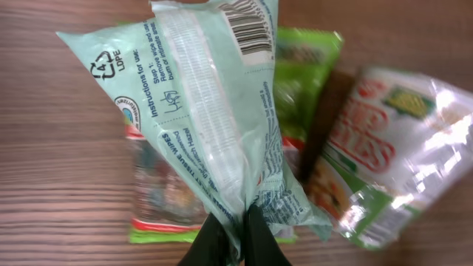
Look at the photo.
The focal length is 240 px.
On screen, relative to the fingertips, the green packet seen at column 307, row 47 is higher.
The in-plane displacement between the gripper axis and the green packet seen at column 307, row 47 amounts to 0.048m right and 0.054m up.
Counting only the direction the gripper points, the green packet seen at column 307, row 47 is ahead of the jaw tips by 0.096m.
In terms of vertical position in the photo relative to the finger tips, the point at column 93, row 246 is further down.
